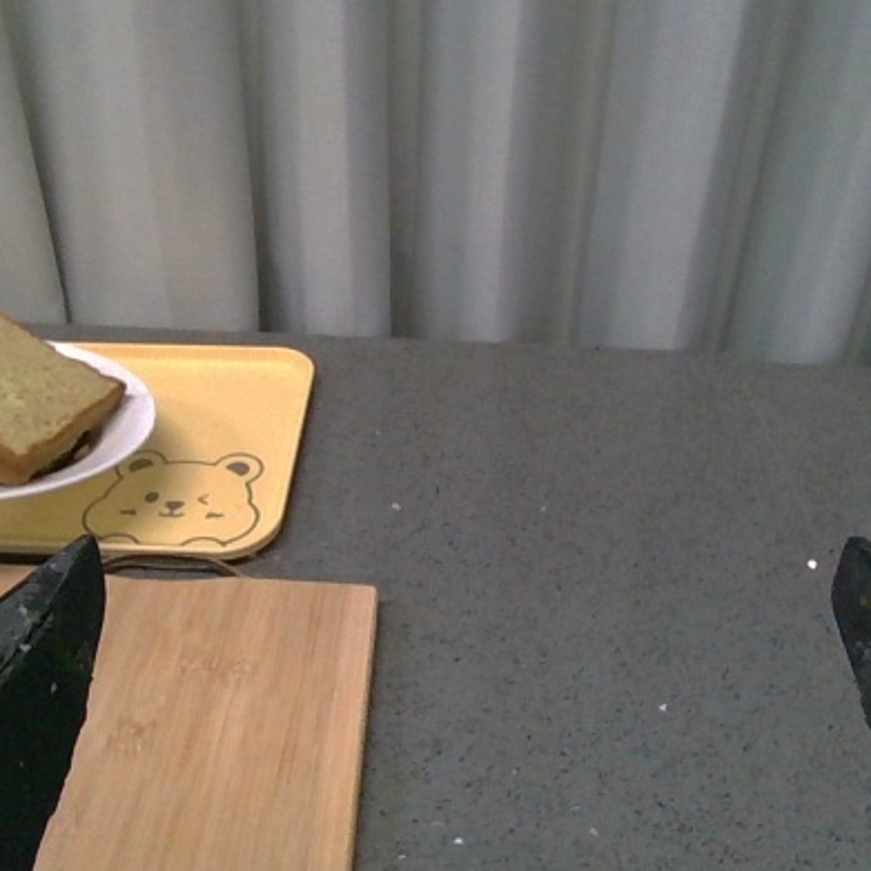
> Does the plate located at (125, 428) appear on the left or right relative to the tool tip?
Left
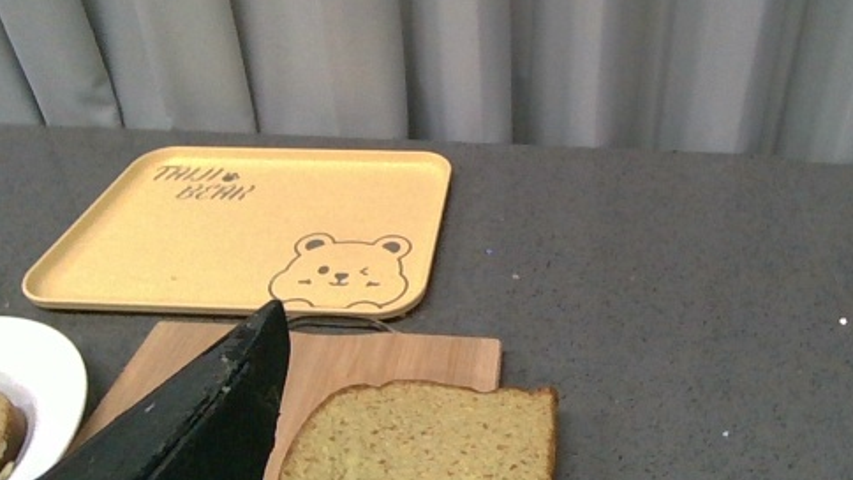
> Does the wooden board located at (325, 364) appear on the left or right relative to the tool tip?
Left
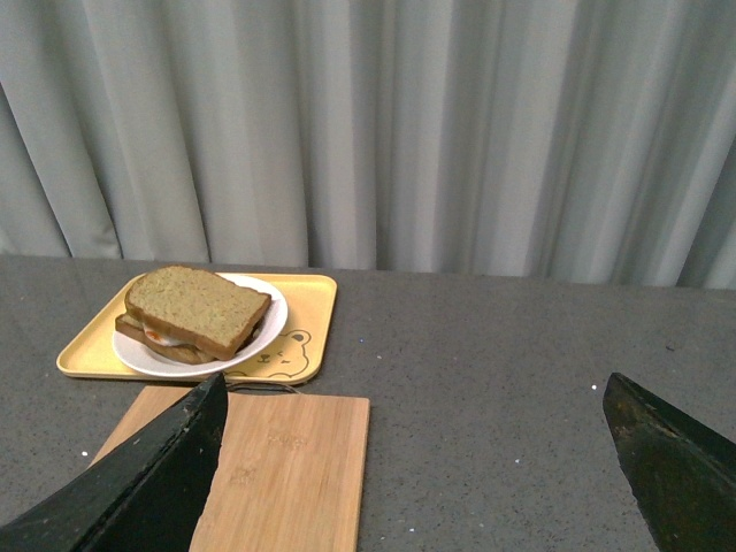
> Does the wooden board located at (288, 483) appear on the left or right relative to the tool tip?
Left
